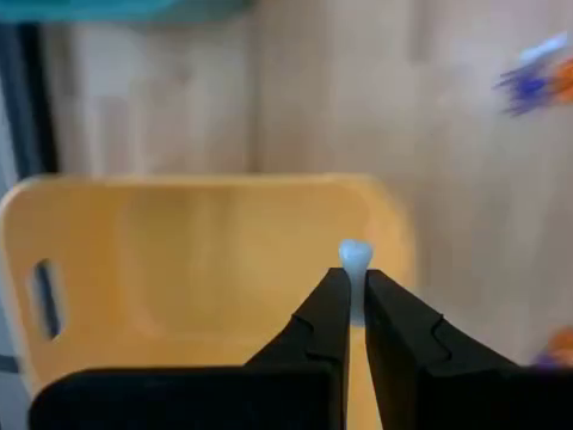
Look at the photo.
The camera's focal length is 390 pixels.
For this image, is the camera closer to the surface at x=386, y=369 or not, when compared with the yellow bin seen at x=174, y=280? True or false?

true

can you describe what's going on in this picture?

a black gripper is holding a small whitish object over a yellow-orange bin on a light wooden surface. a few blurry orange and purple things sit off to the right, and part of something teal shows at the top. the background is quite out of focus.

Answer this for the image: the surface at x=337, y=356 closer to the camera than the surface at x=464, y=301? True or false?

true

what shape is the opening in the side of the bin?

a rounded, elongated slot

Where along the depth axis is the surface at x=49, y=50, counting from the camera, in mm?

approx. 260mm

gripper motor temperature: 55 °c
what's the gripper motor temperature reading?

the gripper motor is reading 55 °c.

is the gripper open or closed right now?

it's mostly closed, with its fingers pinched around a small pale object.

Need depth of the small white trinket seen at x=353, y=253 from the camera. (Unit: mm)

approx. 106mm

